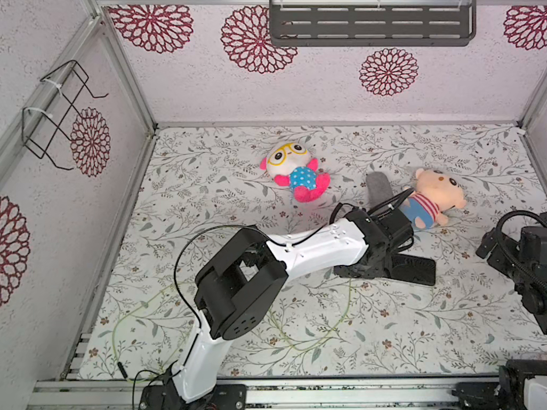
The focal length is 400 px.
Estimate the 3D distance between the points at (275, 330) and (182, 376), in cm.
25.7
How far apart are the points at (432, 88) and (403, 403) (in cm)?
82.4
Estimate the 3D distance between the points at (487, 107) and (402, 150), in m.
0.319
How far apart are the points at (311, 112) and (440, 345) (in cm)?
74.6
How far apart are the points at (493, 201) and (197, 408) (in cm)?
83.2
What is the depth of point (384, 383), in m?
0.786
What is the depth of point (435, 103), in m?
1.235
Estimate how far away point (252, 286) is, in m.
0.496
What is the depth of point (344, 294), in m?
0.895
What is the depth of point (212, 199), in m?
1.065
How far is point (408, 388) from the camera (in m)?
0.786
